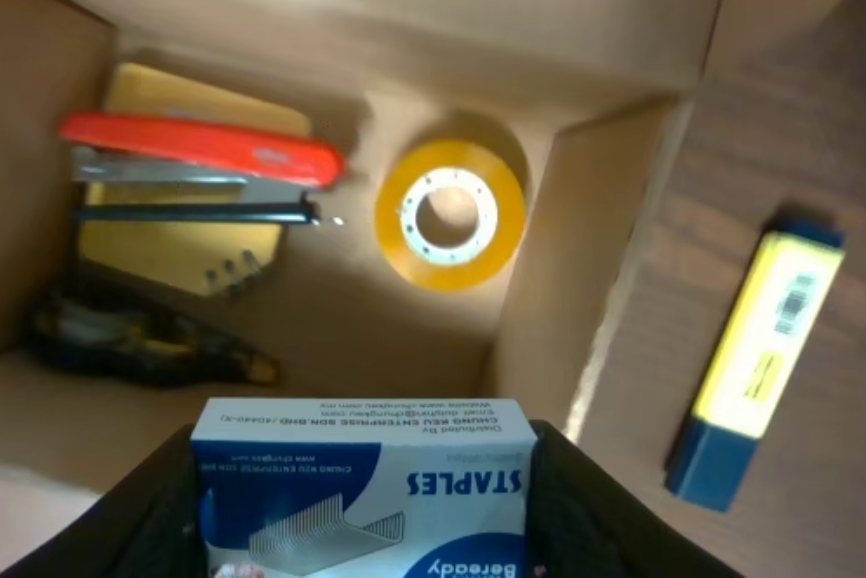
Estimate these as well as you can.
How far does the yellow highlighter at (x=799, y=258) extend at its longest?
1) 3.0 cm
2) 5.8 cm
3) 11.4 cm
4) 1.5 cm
3
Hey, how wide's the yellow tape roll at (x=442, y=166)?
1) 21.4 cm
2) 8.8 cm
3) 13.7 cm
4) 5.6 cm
4
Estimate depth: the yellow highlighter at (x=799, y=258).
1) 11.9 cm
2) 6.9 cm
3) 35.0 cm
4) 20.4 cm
4
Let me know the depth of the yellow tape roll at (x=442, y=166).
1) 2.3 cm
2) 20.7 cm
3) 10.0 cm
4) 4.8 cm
2
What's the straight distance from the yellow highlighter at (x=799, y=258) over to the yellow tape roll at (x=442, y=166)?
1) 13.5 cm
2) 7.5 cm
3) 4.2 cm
1
